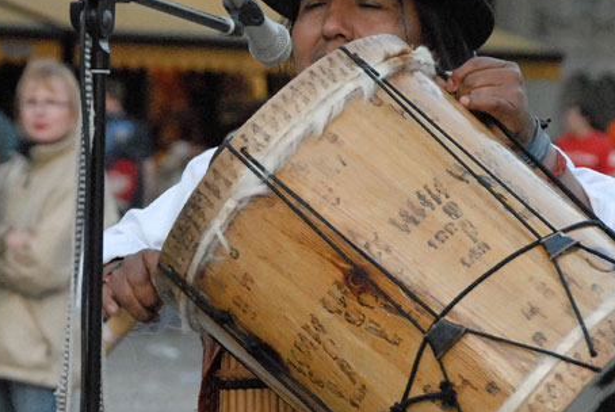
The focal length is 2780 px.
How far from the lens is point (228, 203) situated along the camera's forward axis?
3717 millimetres

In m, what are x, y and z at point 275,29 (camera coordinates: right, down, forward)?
(-0.05, -0.28, 4.35)

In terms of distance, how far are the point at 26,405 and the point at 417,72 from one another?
461cm

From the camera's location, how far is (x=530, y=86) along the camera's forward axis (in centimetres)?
3279

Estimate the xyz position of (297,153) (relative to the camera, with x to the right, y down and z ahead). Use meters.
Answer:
(-0.01, -0.07, 3.74)

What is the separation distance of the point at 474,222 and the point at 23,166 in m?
5.30

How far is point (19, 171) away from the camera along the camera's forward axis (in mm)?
8741

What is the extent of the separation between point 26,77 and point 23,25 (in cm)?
1430

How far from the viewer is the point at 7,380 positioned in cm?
845

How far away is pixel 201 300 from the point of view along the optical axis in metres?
3.78

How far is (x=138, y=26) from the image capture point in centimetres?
2354

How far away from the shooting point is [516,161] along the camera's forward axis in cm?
385

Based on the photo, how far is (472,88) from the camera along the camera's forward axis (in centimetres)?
403

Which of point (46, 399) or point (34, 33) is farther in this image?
point (34, 33)

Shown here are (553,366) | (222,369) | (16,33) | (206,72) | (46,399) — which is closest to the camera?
(553,366)

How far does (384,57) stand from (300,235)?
357mm

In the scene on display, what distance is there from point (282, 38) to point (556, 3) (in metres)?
30.4

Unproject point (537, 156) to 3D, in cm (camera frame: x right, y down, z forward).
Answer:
(35, -7, 419)

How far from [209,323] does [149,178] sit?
1541cm

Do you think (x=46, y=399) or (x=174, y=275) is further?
(x=46, y=399)

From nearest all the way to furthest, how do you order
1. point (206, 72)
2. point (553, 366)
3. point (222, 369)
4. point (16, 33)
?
point (553, 366) → point (222, 369) → point (16, 33) → point (206, 72)

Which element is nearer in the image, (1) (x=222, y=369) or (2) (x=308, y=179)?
(2) (x=308, y=179)

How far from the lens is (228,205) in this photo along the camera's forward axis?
12.2ft
